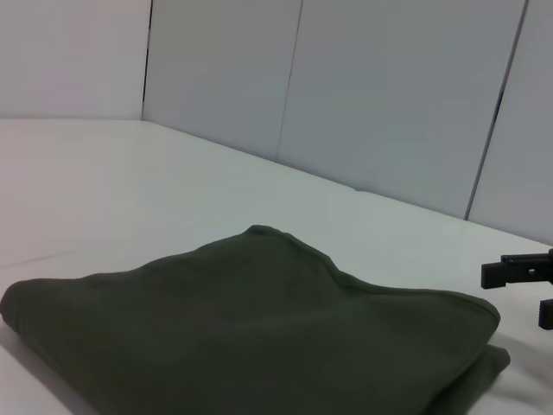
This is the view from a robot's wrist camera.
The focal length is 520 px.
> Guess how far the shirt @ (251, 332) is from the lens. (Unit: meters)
Somewhere near 0.386 m.
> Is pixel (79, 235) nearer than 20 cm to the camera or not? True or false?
False.
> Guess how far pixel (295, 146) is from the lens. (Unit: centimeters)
It's about 99.1 cm away.
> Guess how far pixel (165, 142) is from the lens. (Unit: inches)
That's 40.1 in.
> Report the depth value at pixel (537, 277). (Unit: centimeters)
It's 42.6 cm away.
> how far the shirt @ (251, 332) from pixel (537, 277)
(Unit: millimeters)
About 233 mm.
